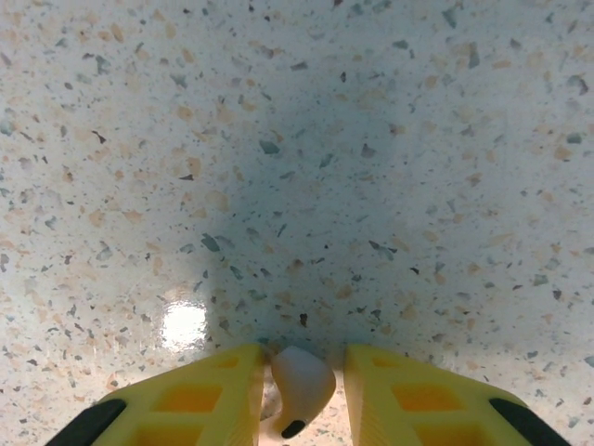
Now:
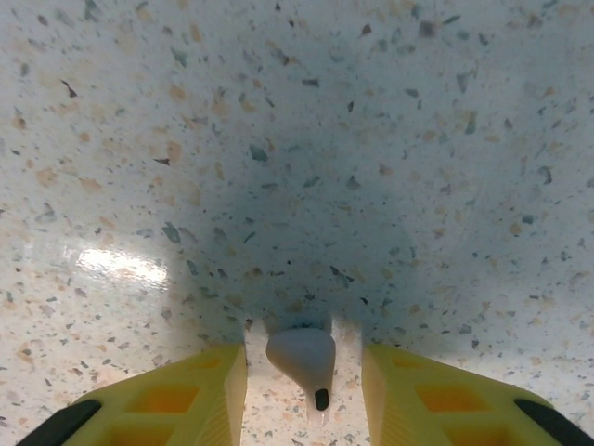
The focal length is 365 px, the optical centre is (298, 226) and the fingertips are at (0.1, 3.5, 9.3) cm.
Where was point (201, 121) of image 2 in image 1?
[211, 131]
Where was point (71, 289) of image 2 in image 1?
[138, 316]
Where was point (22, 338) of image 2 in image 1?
[108, 371]
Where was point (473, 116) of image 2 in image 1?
[473, 48]
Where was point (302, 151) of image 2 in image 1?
[309, 133]
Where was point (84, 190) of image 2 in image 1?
[129, 222]
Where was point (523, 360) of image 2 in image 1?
out of view
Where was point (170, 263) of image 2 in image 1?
[215, 273]
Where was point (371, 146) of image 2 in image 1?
[375, 109]
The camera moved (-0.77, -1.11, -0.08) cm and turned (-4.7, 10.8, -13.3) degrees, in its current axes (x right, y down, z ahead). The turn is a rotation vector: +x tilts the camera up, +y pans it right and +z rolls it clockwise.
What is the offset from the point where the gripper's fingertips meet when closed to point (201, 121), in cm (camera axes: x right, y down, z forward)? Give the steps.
In image 1: (211, 131)
Lens distortion: small
Without the rotation = (211, 131) rotated by (4.7, -10.8, 13.3) degrees = (162, 64)
Shift in y = 64 - 121 = -57 px
Pixels from centre = 64 - 226 = -162 px
Depth = (focal length * move down - pixels from centre * move ahead) / shift = (365 * (-1.11) - (-162) * (-0.08)) / (-57) = (-405.15 - 12.96) / (-57) = -418.11 / (-57) = 7.3 cm
Right of the camera = (x - centre x) * depth / focal length = (201 - 298) * 7.3 / 365 = -1.9 cm
Down from the camera = (y - centre y) * depth / focal length = (121 - 226) * 7.3 / 365 = -2.1 cm
Offset = (right, down, depth) - fingertips = (-1.9, -2.1, 7.3) - (0.1, 3.5, 9.3) = (-2.0, -5.6, -2.0) cm
Between the fingers? no
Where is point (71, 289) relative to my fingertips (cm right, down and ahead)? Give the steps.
In image 1: (138, 316)
Lens distortion: small
Without the rotation = (138, 316) rotated by (4.7, -10.8, 13.3) degrees = (35, 242)
Shift in y = 242 - 289 = -47 px
Pixels from centre = 242 - 226 = 16 px
Depth = (focal length * move down - pixels from centre * move ahead) / shift = (365 * (-1.11) - 16 * (-0.08)) / (-47) = (-405.15 - (-1.28)) / (-47) = -403.87 / (-47) = 8.6 cm
Right of the camera = (x - centre x) * depth / focal length = (71 - 298) * 8.6 / 365 = -5.3 cm
Down from the camera = (y - centre y) * depth / focal length = (289 - 226) * 8.6 / 365 = 1.5 cm
Offset = (right, down, depth) - fingertips = (-5.3, 1.5, 8.6) - (0.1, 3.5, 9.3) = (-5.4, -2.0, -0.7) cm
Between the fingers? no
